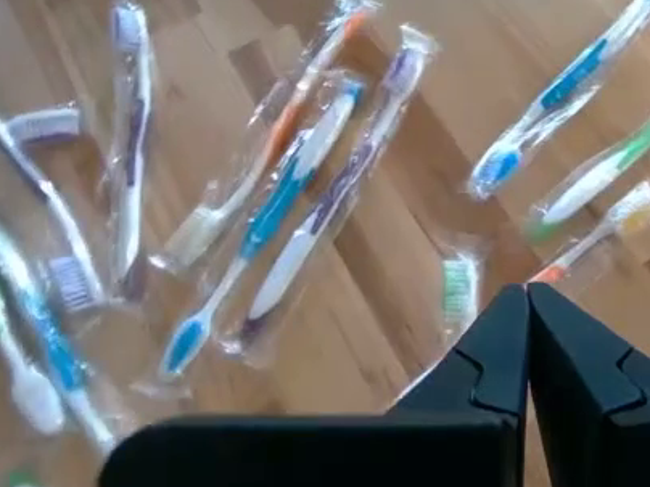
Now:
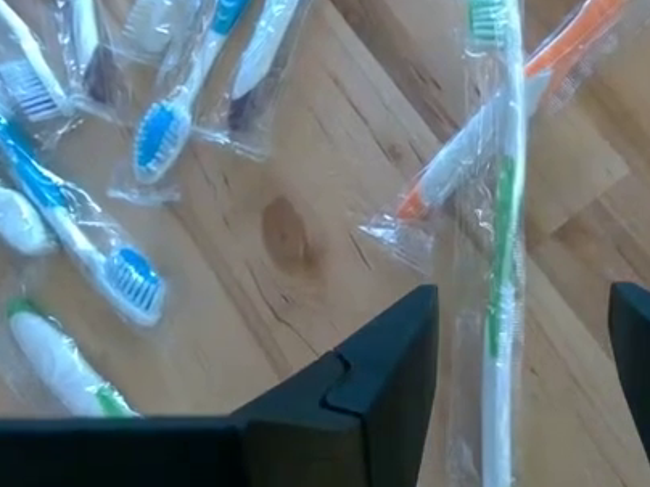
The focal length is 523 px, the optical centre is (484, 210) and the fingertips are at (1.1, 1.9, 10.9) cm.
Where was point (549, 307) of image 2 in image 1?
out of view
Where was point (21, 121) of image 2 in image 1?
[62, 312]
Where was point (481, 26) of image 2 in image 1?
[451, 305]
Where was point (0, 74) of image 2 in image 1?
[51, 270]
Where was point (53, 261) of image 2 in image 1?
[69, 444]
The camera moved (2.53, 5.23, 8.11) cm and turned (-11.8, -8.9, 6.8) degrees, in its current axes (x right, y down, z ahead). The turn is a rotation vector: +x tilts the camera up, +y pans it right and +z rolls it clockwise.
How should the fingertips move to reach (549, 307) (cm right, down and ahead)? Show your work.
Same point in image 1: out of view, so can't triangulate
Estimated depth ≈ 16.6 cm
Right of the camera = (x - centre x) · depth / focal length = (549 - 484) · 16.6 / 523 = 2.1 cm
Down from the camera = (y - centre y) · depth / focal length = (307 - 210) · 16.6 / 523 = 3.1 cm
Offset = (right, down, depth) - fingertips = (2.1, 3.1, 16.6) - (1.1, 1.9, 10.9) = (1.0, 1.2, 5.7) cm
Between the fingers? no
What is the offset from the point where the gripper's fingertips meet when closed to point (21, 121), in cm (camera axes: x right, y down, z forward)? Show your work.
Same point in image 1: (62, 312)
Lens distortion: small
Without the rotation = (62, 312) rotated by (11.8, 8.9, -6.8) degrees = (197, 237)
Shift in x = 197 - 21 = 176 px
Pixels from centre = 197 - 484 = -287 px
Depth = (focal length · move right - pixels from centre · move ahead) / shift = (523 · 2.53 - (-287) · 8.11) / 176 = (1323.19 - (-2327.57)) / 176 = 3650.76 / 176 = 20.7 cm
Right of the camera ≈ -18.6 cm
Down from the camera ≈ -3.6 cm
Offset = (right, down, depth) - fingertips = (-18.6, -3.6, 20.7) - (1.1, 1.9, 10.9) = (-19.7, -5.5, 9.8) cm
Between the fingers? no
